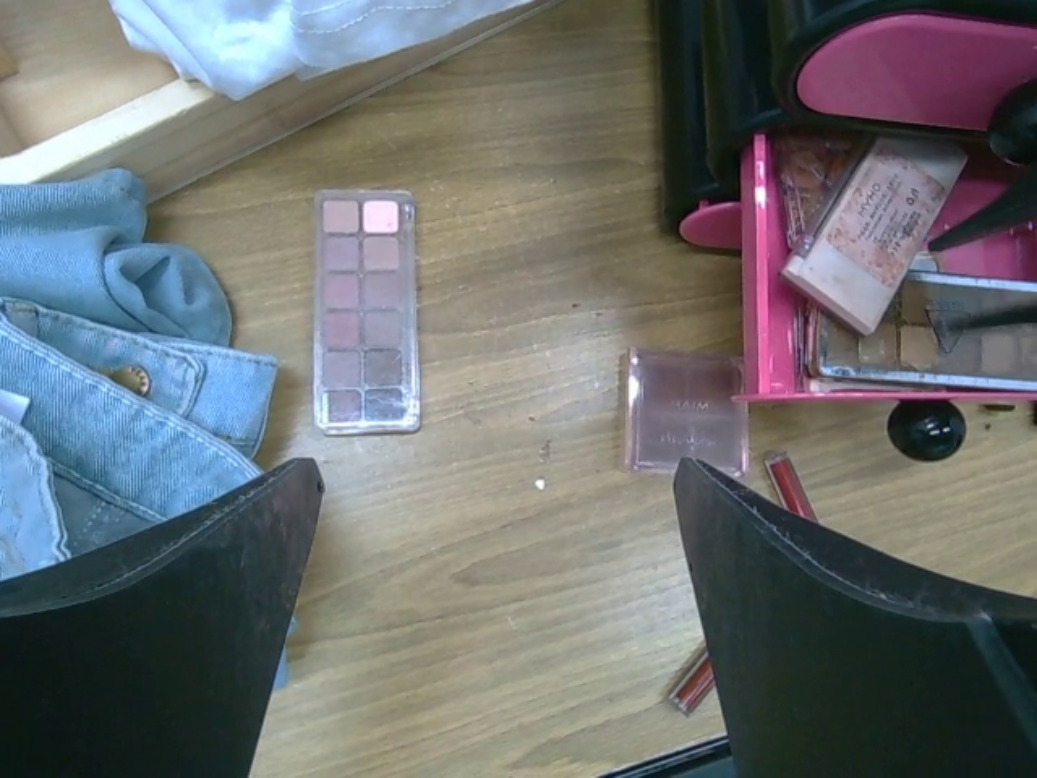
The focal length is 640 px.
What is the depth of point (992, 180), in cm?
30.8
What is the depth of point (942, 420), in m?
0.275
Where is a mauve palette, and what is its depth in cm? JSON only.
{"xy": [365, 312], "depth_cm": 33.3}
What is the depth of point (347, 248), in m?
0.338
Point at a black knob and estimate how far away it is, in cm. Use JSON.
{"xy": [927, 430], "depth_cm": 27.6}
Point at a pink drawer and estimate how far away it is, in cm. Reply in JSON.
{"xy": [768, 299], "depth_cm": 26.8}
